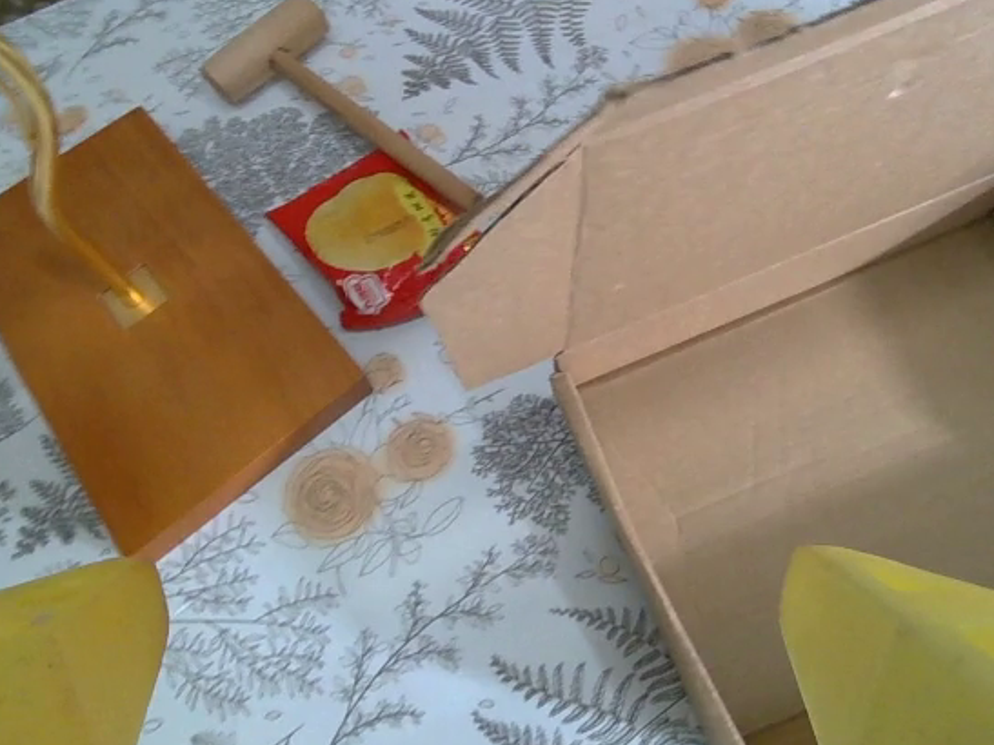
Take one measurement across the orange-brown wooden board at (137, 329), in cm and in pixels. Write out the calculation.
True span: about 11.8 cm
Edges: (37, 405), (254, 242)
Span in pixels = sqrt((254 - 37)^2 + (405 - 242)^2) = 271 px
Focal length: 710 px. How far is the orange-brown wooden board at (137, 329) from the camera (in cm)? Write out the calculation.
Depth = focal length * true span / span in pixels = 710 * 11.8 / 271 = 30.9 cm
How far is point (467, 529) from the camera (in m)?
0.286
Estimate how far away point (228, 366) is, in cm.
30.8
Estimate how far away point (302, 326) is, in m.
0.313
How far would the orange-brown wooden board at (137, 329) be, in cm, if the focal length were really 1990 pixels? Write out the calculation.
Depth = focal length * true span / span in pixels = 1990 * 11.8 / 271 = 86.6 cm
